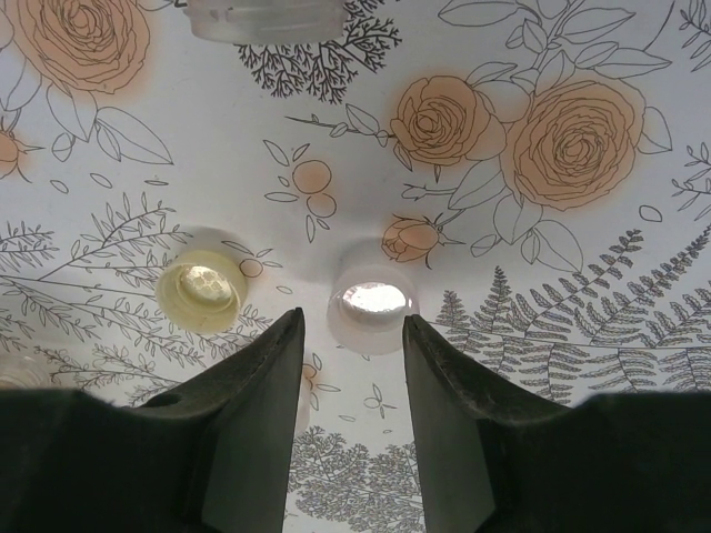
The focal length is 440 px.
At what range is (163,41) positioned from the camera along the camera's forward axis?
0.404ft

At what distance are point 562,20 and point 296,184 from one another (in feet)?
0.289

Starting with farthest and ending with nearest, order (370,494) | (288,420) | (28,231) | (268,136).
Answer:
(370,494)
(28,231)
(268,136)
(288,420)

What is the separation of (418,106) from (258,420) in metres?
0.096

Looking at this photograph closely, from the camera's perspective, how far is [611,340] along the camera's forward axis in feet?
0.542

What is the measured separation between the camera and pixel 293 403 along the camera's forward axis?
123mm

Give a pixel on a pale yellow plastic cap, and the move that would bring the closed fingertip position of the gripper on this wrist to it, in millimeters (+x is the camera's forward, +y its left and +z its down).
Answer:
[202,292], offset (15, 57, -9)

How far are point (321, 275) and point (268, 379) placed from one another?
7.2 centimetres

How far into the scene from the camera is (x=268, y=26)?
0.393 ft

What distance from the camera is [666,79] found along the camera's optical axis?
0.120 metres

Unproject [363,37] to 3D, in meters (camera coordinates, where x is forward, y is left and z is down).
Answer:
(0.120, -0.002, -0.063)

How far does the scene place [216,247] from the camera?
0.156m

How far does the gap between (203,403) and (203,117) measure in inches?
3.71

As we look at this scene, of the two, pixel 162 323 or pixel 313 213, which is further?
pixel 162 323

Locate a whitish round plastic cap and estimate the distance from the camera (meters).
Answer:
(372, 309), 0.165 meters

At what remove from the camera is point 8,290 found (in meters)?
0.172

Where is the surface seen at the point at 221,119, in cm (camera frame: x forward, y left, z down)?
(13.3, 4.2, -4.4)

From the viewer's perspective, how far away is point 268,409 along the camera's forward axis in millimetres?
89

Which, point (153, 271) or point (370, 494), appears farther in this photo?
point (370, 494)
